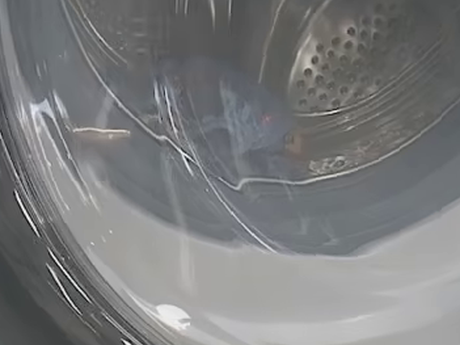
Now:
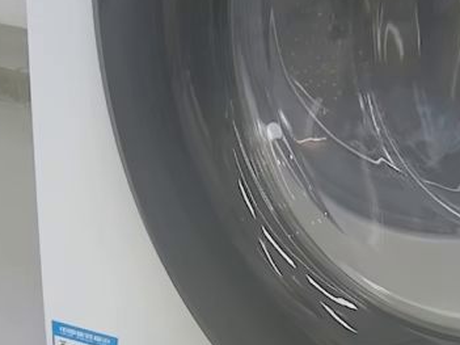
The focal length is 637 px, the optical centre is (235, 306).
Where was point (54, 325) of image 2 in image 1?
out of view
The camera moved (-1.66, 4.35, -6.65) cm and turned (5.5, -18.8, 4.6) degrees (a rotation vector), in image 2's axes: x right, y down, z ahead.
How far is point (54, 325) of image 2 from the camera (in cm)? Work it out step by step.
Match in image 1: out of view, so can't triangulate
Depth by eye: about 57.7 cm
